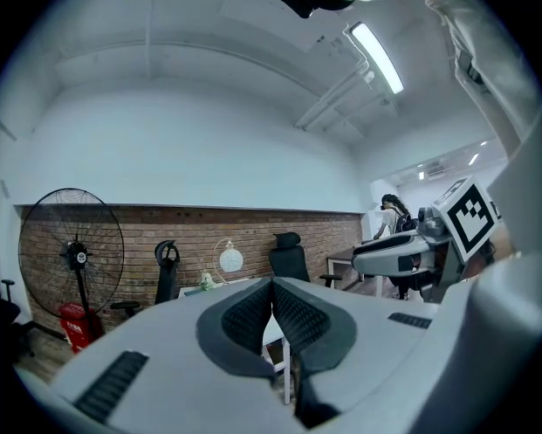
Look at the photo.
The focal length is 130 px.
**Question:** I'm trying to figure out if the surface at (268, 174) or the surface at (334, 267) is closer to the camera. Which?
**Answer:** The surface at (268, 174)

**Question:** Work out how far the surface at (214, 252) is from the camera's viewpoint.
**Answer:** 3.7ft

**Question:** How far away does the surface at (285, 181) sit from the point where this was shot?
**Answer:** 4.9ft

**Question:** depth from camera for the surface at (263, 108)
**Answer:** 4.9ft

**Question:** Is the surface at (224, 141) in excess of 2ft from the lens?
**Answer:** Yes

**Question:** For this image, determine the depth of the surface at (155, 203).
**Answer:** 2.7ft

